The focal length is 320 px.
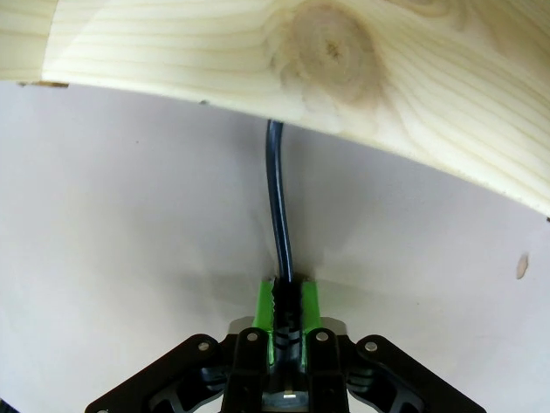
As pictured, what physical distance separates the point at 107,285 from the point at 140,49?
0.491 feet

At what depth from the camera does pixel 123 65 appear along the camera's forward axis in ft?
0.23

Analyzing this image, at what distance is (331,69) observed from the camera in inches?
2.55

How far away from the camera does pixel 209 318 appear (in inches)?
6.60

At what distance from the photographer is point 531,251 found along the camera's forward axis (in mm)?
142

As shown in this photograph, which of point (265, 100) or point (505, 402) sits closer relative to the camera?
point (265, 100)

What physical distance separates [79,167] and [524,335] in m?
0.30

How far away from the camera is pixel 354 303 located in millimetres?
158

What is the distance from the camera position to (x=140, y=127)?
0.467 feet

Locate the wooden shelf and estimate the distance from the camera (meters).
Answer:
(257, 50), 0.065 meters

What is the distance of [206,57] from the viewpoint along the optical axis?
67 millimetres

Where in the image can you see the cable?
[275,197]

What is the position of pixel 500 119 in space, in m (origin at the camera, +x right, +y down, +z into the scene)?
(0.056, -0.022, 0.063)

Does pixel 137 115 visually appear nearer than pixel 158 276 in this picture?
Yes

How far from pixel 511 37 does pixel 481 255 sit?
124 millimetres

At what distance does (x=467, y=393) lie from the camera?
17.3cm

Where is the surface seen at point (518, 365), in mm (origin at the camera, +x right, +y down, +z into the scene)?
(183, 118, 165)

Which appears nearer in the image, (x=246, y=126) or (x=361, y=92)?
(x=361, y=92)

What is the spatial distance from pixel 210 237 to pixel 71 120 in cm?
10.2
